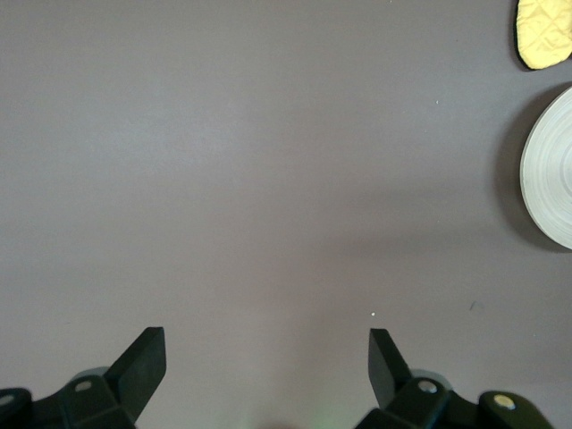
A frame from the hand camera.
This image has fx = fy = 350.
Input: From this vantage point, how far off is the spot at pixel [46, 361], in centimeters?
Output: Around 66.5 centimeters
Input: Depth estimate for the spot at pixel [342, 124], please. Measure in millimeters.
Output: Around 590 millimeters
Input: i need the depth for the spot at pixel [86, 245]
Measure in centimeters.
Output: Around 62.6 centimeters
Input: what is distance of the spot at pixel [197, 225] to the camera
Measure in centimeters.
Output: Around 62.0 centimeters
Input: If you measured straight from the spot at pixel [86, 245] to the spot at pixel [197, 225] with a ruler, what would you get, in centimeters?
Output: Around 20.9 centimeters
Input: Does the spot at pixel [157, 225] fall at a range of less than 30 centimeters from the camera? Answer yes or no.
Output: No
